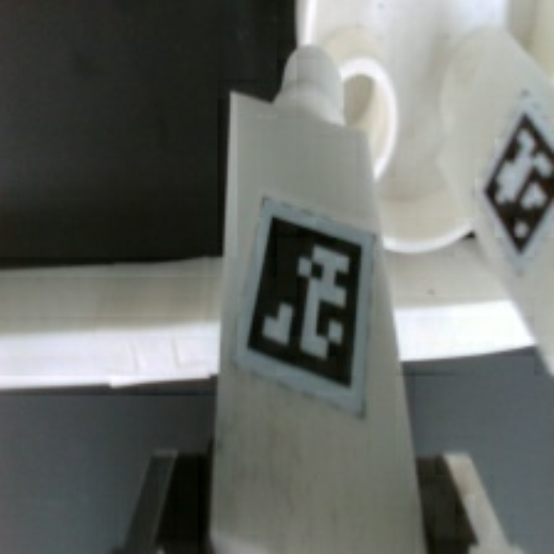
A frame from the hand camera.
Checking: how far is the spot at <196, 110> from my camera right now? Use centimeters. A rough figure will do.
18 centimeters.
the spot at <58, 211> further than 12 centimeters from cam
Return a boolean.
True
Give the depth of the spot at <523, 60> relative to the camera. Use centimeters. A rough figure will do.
13 centimeters.
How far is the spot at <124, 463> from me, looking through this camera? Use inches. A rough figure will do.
11 inches.
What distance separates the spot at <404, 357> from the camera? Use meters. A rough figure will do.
0.20 meters.
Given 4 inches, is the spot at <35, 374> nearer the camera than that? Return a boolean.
False
